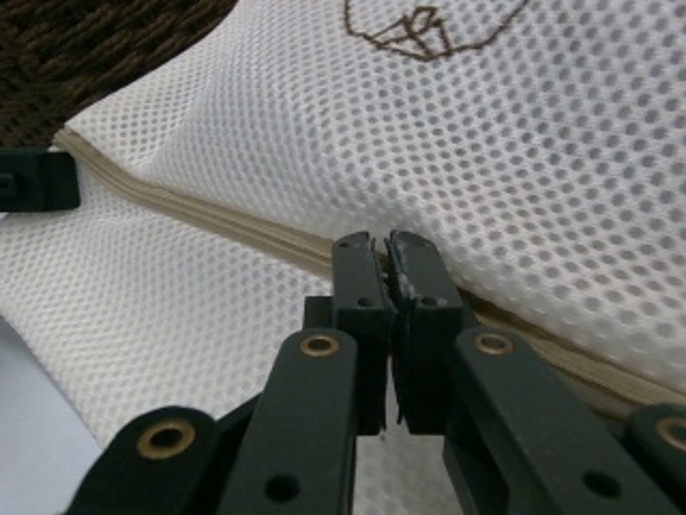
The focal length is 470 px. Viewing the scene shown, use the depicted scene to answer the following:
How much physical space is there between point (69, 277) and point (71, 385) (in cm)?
4.2

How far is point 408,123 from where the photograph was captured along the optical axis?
10.4 cm

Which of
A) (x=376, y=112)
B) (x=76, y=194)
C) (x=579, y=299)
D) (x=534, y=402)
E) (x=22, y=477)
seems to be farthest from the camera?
(x=76, y=194)

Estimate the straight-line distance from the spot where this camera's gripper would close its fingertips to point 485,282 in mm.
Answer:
29

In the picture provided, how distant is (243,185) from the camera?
0.474ft

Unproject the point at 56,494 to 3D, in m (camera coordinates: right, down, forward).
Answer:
(-0.087, 0.072, 0.143)

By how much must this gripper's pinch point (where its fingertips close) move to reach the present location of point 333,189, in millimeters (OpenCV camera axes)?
(-13, -23, 1)

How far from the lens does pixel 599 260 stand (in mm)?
80

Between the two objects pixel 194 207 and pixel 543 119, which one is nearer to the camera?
pixel 543 119

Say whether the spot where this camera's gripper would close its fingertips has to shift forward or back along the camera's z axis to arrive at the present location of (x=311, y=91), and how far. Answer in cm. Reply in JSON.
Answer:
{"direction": "forward", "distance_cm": 2.3}

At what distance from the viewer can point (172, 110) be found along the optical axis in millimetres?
179

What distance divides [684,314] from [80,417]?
17.3cm

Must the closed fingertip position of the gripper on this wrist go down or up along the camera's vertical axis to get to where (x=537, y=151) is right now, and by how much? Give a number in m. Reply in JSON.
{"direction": "up", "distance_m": 0.027}

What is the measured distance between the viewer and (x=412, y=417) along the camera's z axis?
78 mm

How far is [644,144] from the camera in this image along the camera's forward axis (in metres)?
0.080

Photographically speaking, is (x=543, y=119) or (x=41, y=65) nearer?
(x=543, y=119)

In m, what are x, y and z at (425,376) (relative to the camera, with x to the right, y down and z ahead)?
(0.013, 0.019, 0.075)

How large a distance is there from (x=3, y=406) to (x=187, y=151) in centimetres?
12.3

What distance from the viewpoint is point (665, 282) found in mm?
76

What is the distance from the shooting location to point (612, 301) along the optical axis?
76mm

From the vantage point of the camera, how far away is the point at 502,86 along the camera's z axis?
0.095 meters

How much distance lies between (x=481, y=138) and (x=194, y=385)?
0.304 ft

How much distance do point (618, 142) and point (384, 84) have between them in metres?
0.064

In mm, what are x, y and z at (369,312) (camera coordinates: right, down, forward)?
(4, 9, 74)

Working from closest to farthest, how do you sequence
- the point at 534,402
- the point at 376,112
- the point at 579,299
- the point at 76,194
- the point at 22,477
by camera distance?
the point at 534,402, the point at 579,299, the point at 376,112, the point at 22,477, the point at 76,194

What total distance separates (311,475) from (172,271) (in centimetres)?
12.1

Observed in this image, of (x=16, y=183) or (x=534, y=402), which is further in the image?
(x=16, y=183)
